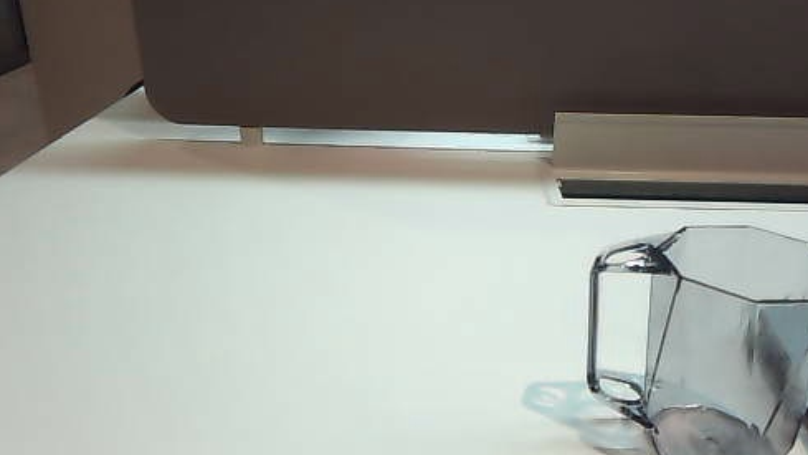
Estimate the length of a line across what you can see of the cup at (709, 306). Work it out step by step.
True span ≈ 11.5 cm
Endpoints: (658, 453), (738, 227)
Span in pixels = √((738 - 658)² + (453 - 227)²) = 240 px
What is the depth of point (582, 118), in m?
0.738
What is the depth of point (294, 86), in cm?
76.4
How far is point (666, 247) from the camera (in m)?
0.346
